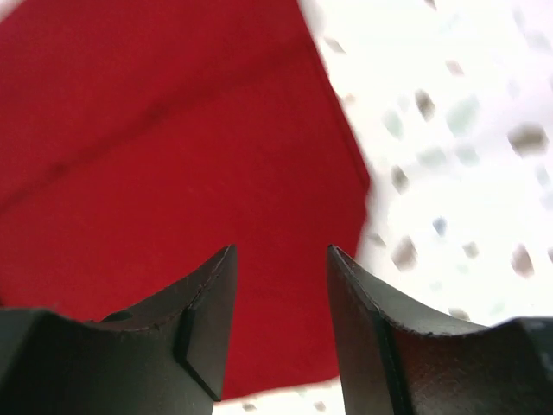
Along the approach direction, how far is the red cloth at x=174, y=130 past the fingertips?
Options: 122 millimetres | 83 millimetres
122 millimetres
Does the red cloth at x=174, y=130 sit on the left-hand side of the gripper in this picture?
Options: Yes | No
Yes
